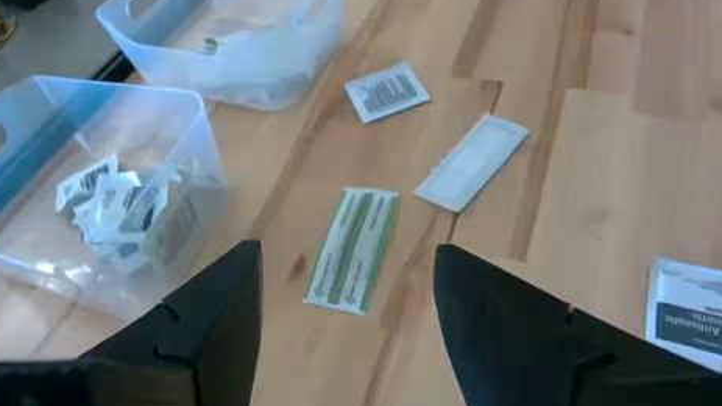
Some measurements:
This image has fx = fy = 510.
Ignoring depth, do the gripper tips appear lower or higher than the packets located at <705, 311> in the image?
Higher
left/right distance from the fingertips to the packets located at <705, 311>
18.5cm right
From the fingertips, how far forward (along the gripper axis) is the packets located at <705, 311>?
Approx. 11.2cm
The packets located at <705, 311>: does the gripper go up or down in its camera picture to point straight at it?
Down
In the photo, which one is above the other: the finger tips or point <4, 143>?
Point <4, 143>
